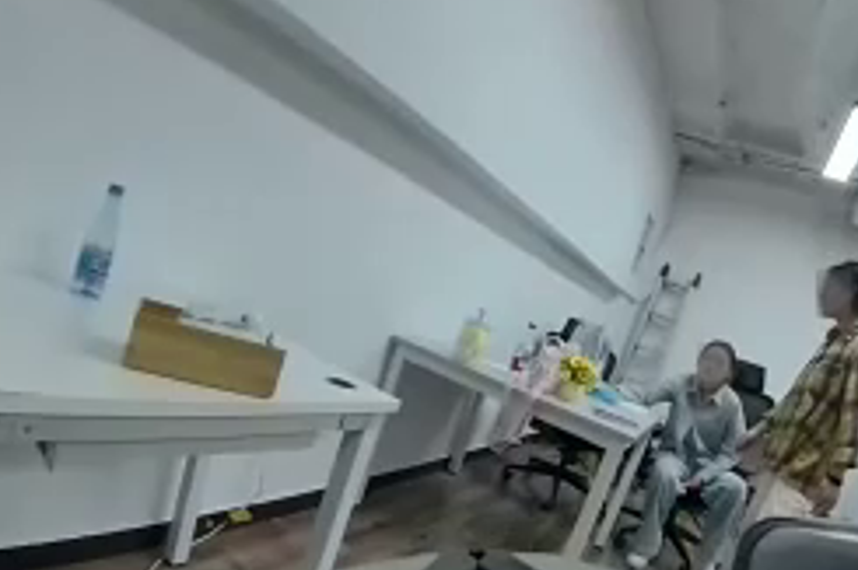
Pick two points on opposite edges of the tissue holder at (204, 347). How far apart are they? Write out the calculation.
Real size ≈ 20.9 cm
Edge pixels: (134, 331), (280, 368)
Size in pixels = √((280 − 134)² + (368 − 331)²) = 151 px
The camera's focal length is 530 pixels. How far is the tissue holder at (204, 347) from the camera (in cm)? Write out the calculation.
Distance from the camera = focal length × real size / size in pixels = 530 × 20.9 / 151 = 73.4 cm
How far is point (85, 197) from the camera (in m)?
0.919
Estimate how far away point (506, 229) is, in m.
2.501
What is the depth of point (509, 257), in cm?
260.9
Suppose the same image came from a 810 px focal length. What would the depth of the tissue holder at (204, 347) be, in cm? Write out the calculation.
Distance from the camera = focal length × real size / size in pixels = 810 × 20.9 / 151 = 112.1 cm
